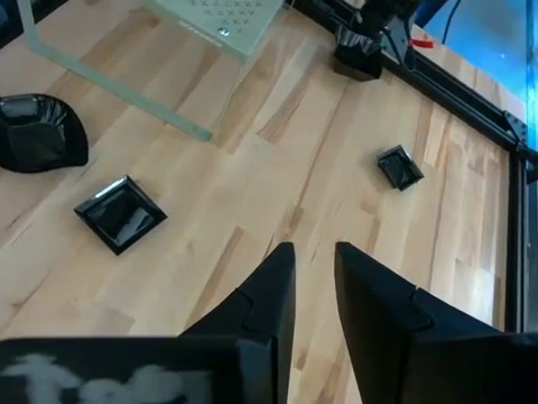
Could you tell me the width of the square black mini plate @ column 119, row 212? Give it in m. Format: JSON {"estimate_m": 0.060}
